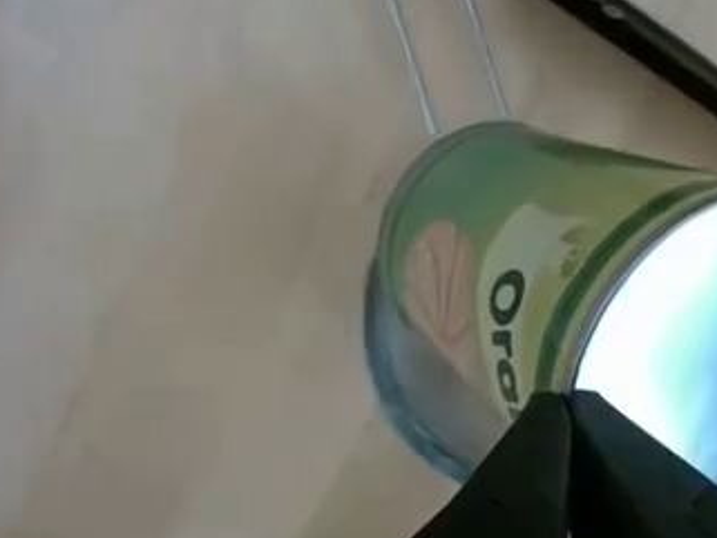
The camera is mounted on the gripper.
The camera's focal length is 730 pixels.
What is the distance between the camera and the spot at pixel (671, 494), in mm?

67 mm.

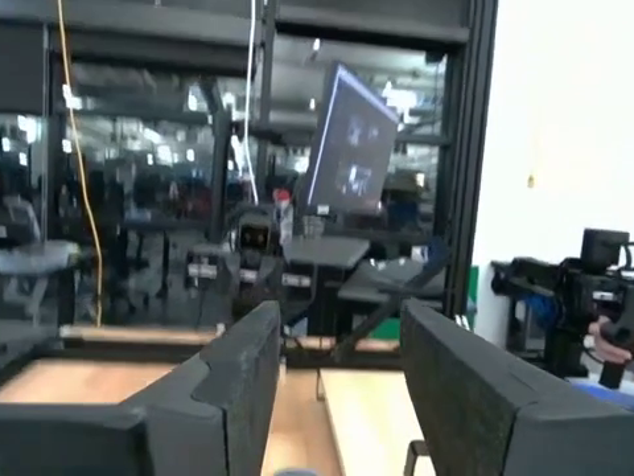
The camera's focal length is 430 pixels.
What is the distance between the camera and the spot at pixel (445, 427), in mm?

80 mm.

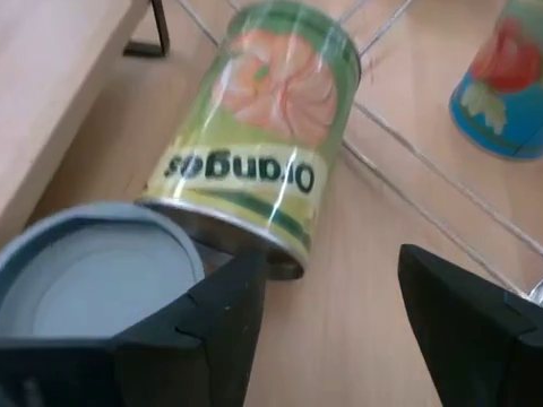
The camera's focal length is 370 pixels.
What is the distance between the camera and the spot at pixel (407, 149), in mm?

201 mm.

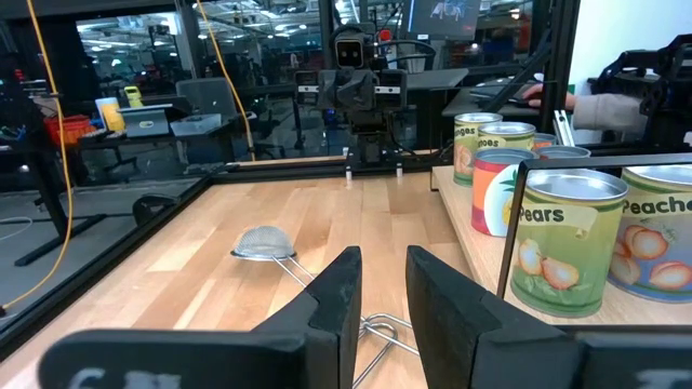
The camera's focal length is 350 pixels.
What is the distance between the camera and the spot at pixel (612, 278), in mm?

297 mm.

